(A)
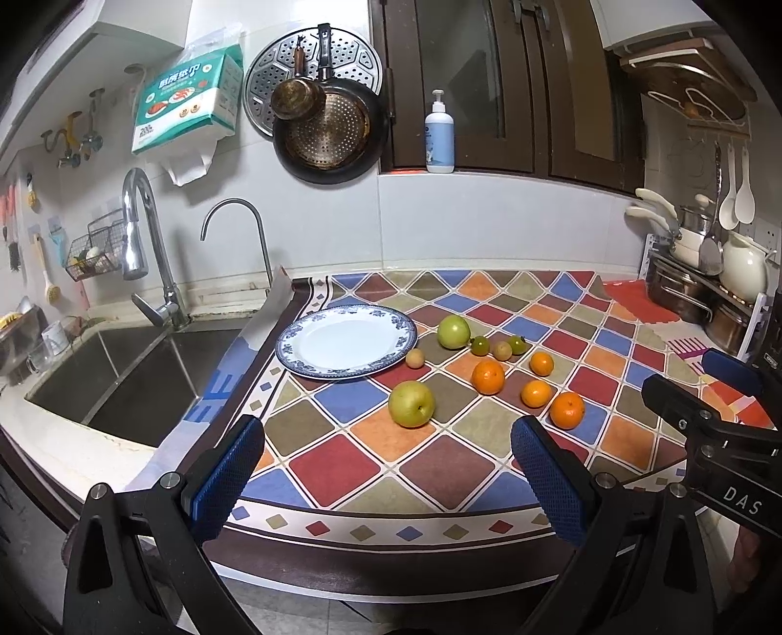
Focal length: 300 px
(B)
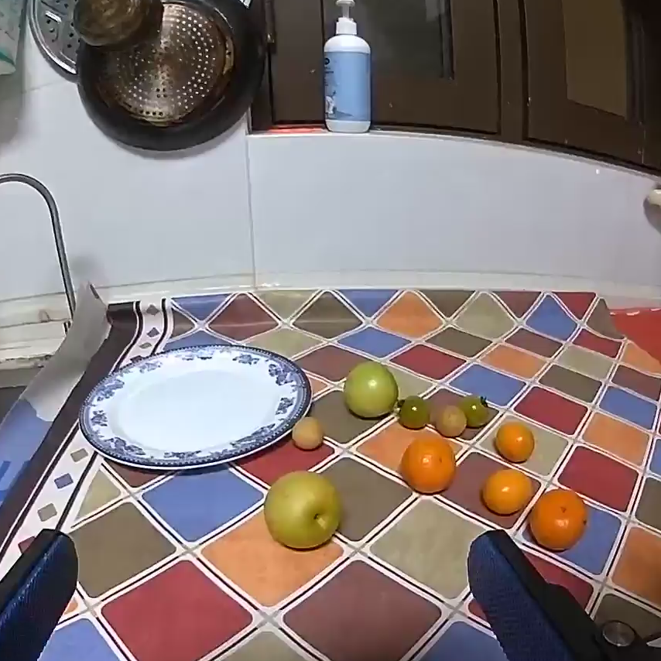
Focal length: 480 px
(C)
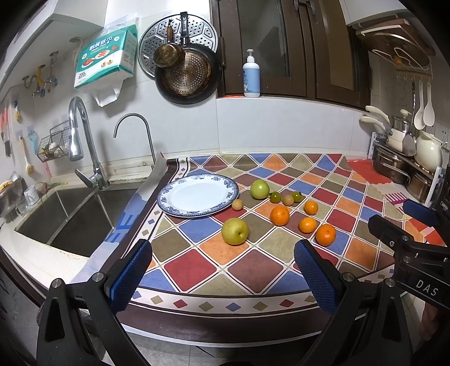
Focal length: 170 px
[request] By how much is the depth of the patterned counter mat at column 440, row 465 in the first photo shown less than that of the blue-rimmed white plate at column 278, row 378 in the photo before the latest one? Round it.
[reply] 0.21 meters
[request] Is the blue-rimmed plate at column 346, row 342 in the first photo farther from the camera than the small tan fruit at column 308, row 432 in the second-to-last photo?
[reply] Yep
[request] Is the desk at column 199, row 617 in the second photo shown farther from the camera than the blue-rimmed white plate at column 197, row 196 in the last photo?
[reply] Nope
